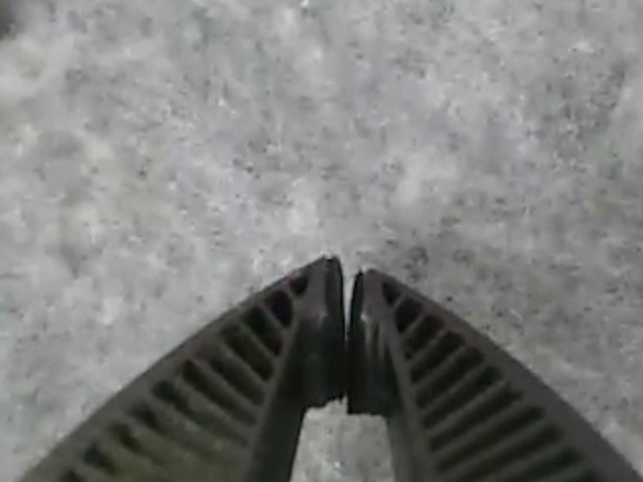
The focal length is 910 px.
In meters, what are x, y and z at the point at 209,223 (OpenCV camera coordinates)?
(-0.017, -0.003, 0.146)

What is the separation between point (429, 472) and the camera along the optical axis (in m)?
0.092

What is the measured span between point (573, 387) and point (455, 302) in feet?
0.073

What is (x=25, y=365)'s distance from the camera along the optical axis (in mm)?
145

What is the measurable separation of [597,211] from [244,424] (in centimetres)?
7.0

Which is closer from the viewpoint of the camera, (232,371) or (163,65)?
(232,371)

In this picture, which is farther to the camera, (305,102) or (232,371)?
(305,102)

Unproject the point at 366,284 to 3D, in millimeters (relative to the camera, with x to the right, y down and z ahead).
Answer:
(6, 6, 127)

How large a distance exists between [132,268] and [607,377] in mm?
75

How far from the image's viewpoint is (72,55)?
15.0cm

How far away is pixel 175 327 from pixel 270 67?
43mm

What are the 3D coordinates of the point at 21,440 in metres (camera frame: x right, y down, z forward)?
(-0.044, 0.029, 0.144)

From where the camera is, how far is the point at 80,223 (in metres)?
0.147

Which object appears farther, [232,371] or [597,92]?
[597,92]

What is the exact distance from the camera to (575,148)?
14.4 cm

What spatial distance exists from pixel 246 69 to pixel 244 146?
0.042 ft

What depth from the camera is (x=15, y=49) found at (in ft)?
0.492

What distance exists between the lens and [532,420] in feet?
0.324

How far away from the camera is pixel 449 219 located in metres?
0.144

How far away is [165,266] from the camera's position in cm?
14.6

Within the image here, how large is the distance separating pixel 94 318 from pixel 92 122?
3.1 centimetres
